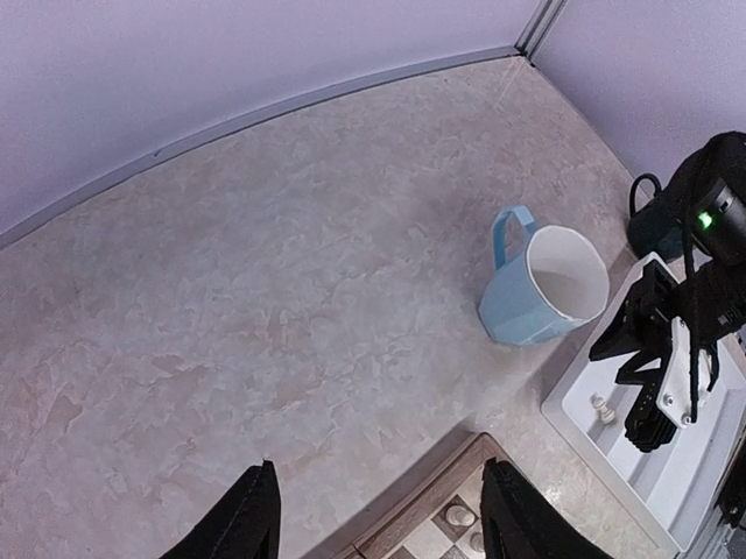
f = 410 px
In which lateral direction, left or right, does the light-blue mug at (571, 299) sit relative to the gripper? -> right
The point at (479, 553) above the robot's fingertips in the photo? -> no
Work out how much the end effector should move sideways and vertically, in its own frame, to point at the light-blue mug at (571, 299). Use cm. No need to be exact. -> right 17 / down 8
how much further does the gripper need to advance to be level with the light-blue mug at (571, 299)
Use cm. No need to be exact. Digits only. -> 23
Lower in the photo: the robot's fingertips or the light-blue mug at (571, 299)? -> the robot's fingertips
